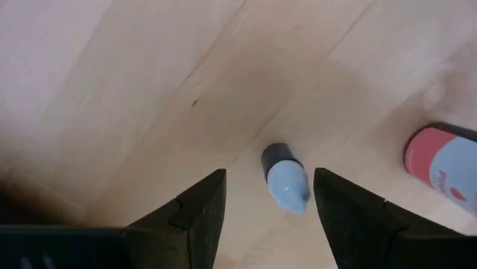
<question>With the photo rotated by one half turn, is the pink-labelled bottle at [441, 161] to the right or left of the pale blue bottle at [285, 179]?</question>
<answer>Left</answer>
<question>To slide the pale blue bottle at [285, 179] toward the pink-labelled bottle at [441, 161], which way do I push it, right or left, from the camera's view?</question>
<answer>Right</answer>
